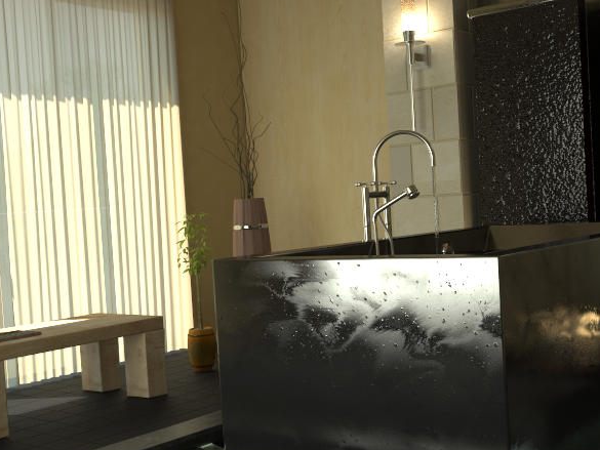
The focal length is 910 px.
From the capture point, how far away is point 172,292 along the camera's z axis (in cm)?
588

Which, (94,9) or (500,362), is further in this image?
(94,9)

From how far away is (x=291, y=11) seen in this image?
20.6 ft

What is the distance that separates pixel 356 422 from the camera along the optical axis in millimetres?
2825

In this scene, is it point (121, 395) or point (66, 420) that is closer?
point (66, 420)

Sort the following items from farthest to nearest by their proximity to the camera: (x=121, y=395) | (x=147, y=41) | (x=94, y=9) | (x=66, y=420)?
(x=147, y=41) > (x=94, y=9) > (x=121, y=395) > (x=66, y=420)

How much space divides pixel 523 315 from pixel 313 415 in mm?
754

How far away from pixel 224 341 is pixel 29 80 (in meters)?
2.59

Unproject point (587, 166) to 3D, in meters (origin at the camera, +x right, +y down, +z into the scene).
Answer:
(1.48, -0.30, 4.82)

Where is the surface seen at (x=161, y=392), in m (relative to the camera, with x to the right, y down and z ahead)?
(-0.70, 0.85, 4.54)

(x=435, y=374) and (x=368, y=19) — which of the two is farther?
(x=368, y=19)

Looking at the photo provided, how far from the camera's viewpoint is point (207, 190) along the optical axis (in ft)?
20.5

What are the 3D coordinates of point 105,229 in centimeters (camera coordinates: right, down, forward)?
(-119, 2, 547)

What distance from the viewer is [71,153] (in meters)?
5.28

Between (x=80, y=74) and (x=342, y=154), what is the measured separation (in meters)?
1.80

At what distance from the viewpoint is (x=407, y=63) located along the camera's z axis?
524cm

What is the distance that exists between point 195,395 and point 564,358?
218cm

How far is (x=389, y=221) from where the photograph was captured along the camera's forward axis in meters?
3.98

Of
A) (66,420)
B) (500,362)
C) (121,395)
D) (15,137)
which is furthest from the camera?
(15,137)

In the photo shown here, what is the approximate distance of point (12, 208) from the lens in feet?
16.2

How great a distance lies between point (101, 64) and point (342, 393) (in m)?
3.32

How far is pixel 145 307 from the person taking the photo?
18.7ft

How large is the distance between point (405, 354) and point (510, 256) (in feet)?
1.39
